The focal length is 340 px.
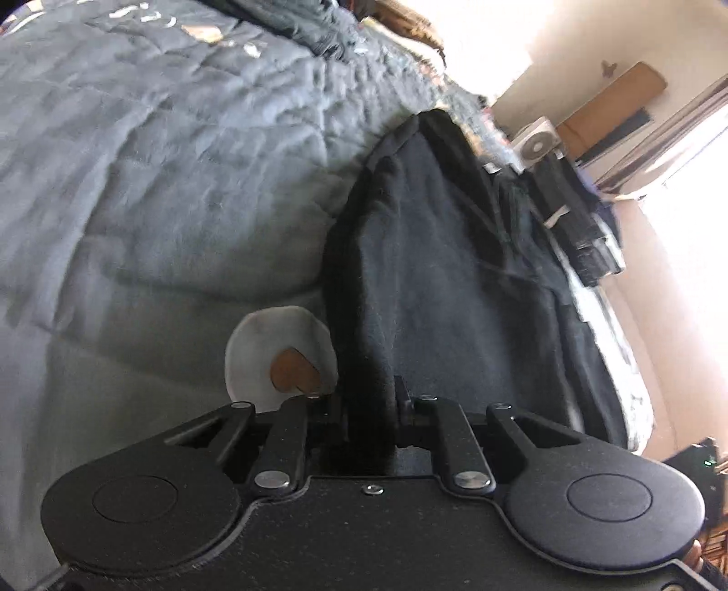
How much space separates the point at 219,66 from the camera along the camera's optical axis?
0.239m

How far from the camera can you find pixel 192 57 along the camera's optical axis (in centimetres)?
22.1

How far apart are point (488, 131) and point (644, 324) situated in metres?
1.280

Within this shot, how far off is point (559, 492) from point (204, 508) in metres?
0.068

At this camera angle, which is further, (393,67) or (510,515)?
(393,67)

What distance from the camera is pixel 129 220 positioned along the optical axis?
13.0 cm

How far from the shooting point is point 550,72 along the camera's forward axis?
5.158ft

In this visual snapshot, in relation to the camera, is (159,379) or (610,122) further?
(610,122)

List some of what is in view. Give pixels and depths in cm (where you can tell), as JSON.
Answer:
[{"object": "black garment", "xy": [437, 281]}, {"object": "grey quilted bed cover", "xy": [159, 181], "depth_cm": 15.1}]

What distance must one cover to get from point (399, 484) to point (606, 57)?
2.718 meters

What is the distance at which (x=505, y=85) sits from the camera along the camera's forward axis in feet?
5.385

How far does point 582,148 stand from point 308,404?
2.376 m

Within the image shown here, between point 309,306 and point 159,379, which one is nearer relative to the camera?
point 159,379

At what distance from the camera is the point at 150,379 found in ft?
0.354

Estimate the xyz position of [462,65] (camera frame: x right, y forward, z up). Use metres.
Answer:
(0.490, 1.502, 1.288)

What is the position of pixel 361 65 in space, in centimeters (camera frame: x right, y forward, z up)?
(-2.3, 55.5, 46.1)

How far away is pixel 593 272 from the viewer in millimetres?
864

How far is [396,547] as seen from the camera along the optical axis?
1.74 inches
